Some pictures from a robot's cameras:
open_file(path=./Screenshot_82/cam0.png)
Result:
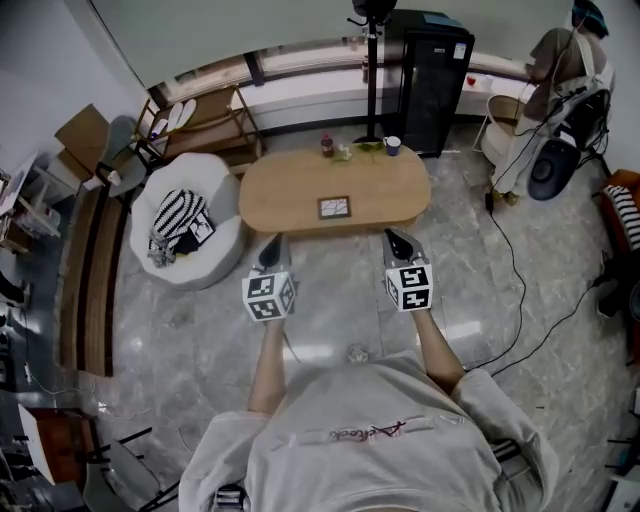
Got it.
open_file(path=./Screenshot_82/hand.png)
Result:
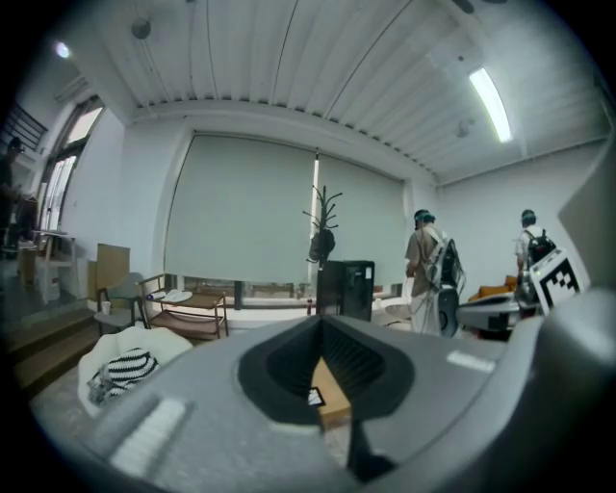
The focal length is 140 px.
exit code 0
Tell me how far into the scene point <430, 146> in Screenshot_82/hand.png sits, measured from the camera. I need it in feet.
5 feet.
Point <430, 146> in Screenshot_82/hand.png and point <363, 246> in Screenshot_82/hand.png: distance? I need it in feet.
6 feet.
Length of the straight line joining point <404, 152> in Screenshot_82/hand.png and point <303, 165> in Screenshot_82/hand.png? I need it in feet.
6 feet.
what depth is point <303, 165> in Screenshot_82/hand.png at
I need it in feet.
6 feet.
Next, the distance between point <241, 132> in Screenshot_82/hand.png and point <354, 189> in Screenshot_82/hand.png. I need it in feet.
5 feet.
